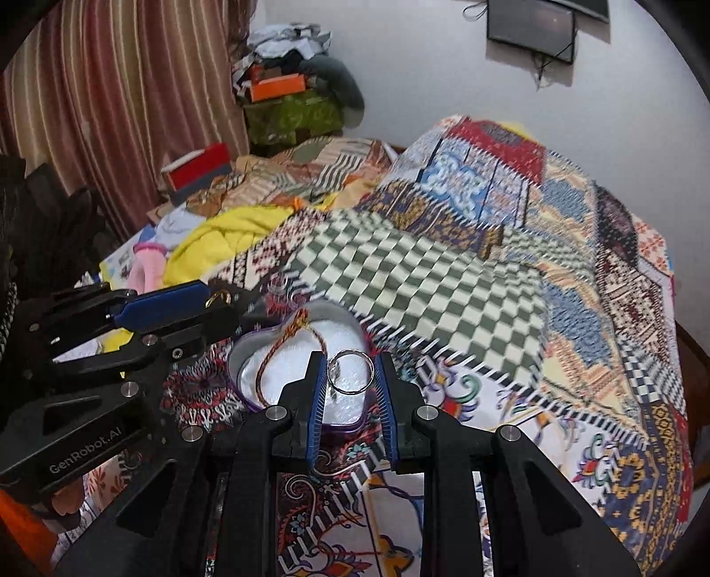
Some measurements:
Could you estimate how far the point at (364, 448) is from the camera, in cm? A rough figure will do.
16 cm
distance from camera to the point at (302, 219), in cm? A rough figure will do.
35 cm
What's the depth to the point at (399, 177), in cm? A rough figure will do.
48 cm
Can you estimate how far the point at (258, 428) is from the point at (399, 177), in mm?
503 mm
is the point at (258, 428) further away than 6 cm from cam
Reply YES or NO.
YES
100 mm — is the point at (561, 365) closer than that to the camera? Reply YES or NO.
NO
